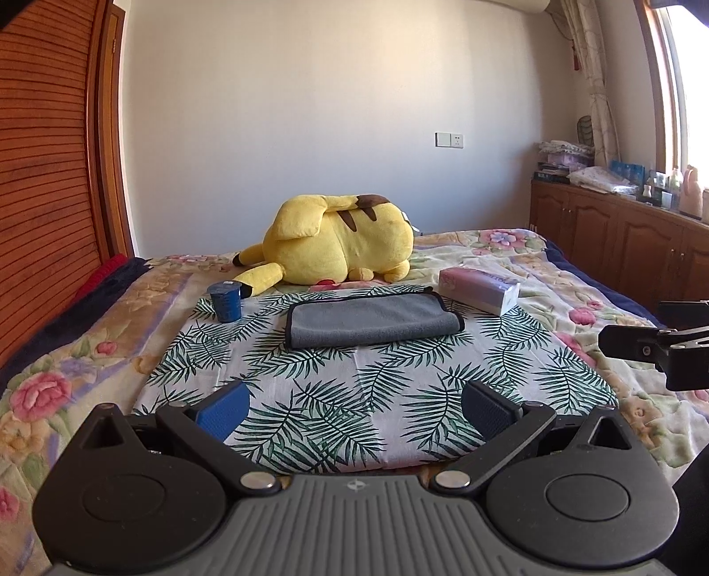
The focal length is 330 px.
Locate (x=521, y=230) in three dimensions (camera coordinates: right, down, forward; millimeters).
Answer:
(636, -295, 1145)

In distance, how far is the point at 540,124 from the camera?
5.348 ft

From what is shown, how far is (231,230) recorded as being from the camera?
1.755 metres

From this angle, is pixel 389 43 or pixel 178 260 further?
pixel 389 43

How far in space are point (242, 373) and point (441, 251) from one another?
2.562 ft

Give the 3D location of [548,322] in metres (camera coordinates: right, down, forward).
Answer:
(0.397, 0.033, 0.606)

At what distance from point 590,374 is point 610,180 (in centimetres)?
145.9

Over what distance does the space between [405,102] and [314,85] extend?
1.664 ft

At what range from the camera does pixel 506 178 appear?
177.3cm

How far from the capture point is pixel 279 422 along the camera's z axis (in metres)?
0.362

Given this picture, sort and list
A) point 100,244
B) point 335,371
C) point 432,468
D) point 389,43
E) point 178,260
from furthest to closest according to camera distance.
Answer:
point 389,43, point 178,260, point 100,244, point 335,371, point 432,468

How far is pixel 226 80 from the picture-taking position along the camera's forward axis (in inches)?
54.47

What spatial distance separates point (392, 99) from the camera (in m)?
1.550

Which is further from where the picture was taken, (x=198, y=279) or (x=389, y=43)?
(x=389, y=43)

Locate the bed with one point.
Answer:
(67, 346)

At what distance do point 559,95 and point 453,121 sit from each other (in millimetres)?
860

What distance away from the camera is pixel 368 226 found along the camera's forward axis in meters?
0.805

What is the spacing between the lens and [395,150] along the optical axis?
65.82 inches
